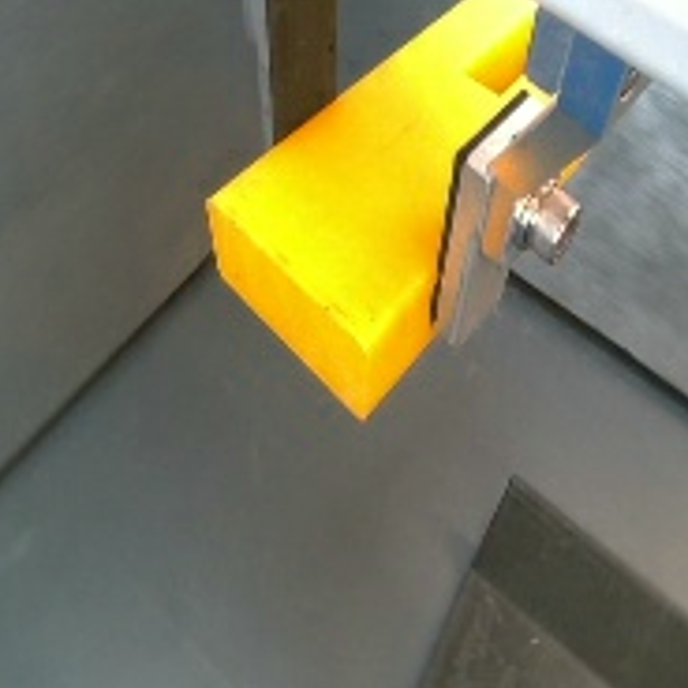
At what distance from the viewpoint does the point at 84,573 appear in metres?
0.276

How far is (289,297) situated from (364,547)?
179 millimetres

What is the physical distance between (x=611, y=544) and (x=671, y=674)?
0.059 meters

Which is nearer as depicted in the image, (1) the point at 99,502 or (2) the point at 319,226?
(2) the point at 319,226

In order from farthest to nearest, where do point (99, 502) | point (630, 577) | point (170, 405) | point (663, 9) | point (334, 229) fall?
point (170, 405), point (99, 502), point (630, 577), point (334, 229), point (663, 9)

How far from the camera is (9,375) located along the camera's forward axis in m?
0.288

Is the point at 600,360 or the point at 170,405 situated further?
the point at 600,360

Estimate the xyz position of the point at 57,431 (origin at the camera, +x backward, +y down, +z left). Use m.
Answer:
(-0.308, 0.035, 0.152)

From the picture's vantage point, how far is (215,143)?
36.6 centimetres

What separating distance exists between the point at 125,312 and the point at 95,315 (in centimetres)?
1.7

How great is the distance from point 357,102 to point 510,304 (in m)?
0.236

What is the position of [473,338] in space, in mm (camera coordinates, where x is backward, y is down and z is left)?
(-364, -3, -80)

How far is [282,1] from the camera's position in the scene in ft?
0.466

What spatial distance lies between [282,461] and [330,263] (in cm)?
18.8

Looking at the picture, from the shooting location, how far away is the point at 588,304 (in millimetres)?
365

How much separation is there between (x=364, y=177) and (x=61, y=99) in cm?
22.5

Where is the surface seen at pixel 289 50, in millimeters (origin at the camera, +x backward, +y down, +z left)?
(-151, -57, 14)

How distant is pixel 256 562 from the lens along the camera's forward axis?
0.287 meters

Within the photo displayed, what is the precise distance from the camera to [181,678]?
0.852 feet

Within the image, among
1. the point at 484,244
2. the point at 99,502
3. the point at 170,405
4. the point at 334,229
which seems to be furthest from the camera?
the point at 170,405

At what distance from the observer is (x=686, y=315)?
347 mm

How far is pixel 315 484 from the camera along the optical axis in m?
0.309

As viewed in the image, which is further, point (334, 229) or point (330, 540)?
point (330, 540)
